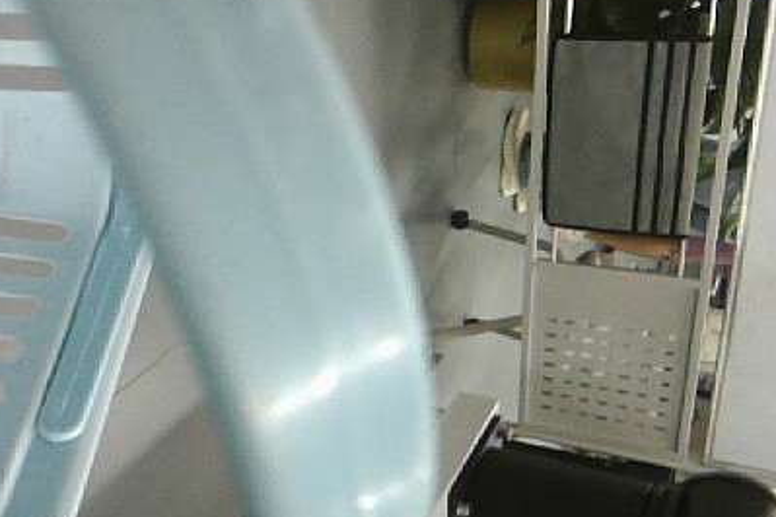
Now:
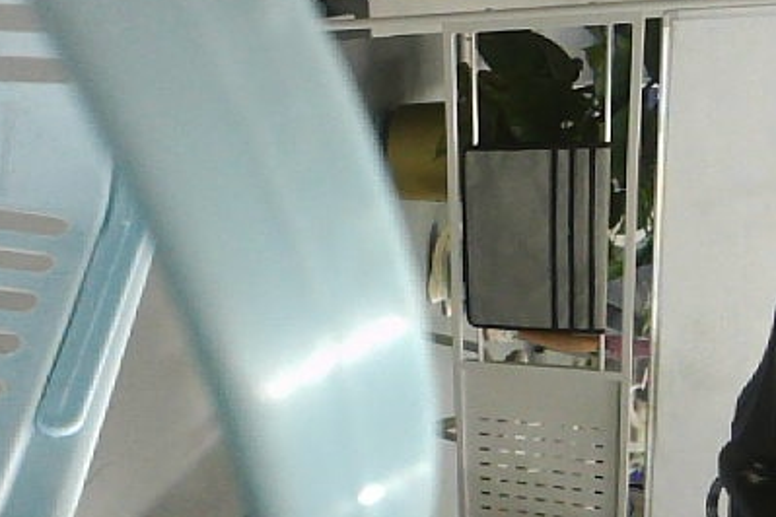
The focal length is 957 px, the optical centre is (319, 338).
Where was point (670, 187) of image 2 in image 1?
[772, 87]
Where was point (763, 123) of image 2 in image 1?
out of view
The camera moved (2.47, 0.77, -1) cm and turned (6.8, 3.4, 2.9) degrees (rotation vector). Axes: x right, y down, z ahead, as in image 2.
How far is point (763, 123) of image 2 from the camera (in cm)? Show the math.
In image 1: out of view, so can't triangulate
Estimated depth ≈ 175.8 cm
